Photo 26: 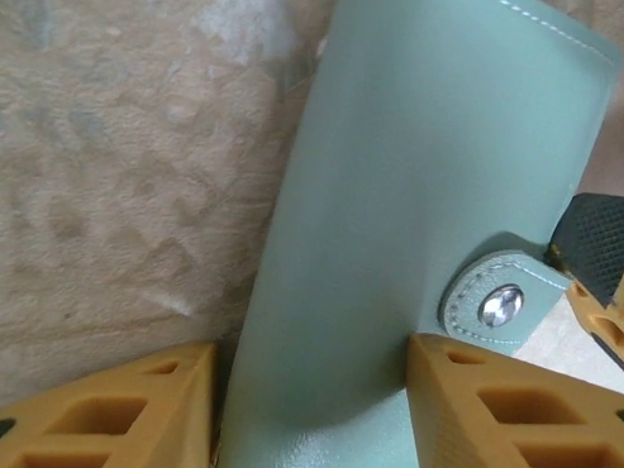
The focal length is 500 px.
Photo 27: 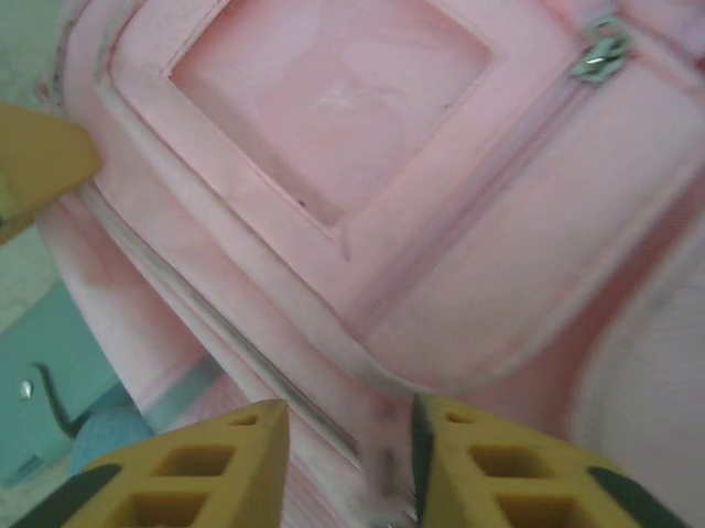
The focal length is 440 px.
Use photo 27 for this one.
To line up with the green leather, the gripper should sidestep left.
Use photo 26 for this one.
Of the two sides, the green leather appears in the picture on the right.
